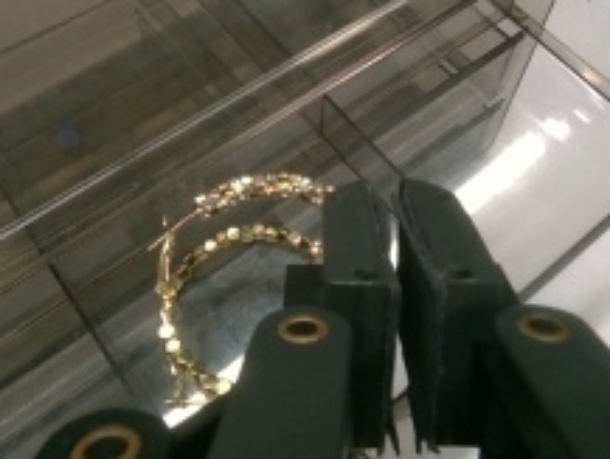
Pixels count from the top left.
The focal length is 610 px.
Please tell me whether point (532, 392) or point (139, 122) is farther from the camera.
point (139, 122)

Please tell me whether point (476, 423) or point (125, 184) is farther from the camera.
point (125, 184)

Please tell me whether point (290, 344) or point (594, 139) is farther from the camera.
point (594, 139)

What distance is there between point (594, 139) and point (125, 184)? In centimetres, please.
about 20.1 centimetres

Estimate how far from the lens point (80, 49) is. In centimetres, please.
about 26.2 centimetres

